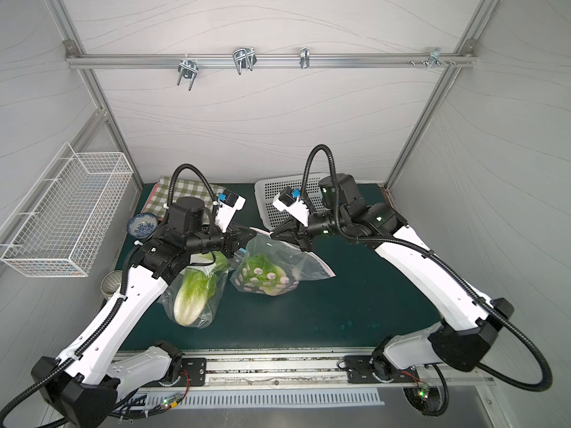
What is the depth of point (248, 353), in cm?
80.1
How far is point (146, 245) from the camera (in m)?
0.50
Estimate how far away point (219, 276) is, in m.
0.89
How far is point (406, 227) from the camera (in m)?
0.48
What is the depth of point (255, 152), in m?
1.12
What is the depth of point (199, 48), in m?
0.80
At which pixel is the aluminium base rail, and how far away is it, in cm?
(244, 368), 76.4 cm
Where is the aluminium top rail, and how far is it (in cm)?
(260, 59), 79.3 cm
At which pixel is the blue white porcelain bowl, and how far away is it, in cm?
(143, 227), 106.7 cm
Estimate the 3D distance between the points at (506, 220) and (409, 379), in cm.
50.8
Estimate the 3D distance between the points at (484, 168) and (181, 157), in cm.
106.2
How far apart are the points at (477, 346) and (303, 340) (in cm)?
49.6
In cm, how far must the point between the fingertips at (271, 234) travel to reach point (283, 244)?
3.7
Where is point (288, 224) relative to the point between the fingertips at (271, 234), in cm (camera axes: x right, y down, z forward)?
3.7, -3.0, -5.4
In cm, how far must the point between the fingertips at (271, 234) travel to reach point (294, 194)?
14.4
